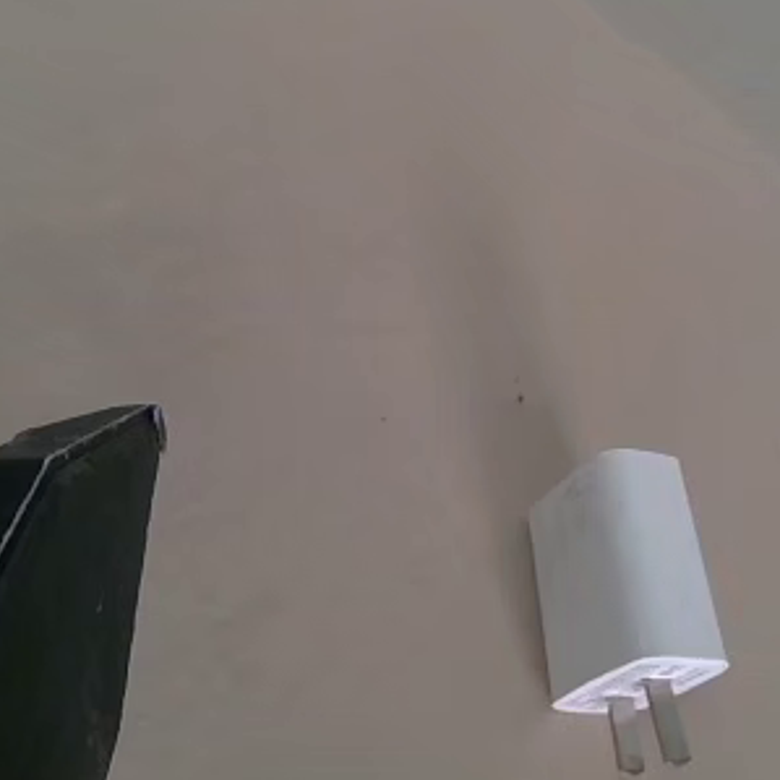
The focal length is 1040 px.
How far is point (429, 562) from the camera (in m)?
0.237
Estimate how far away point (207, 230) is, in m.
0.260
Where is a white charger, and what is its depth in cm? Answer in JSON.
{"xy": [632, 635], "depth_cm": 21.0}
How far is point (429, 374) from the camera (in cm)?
26.6
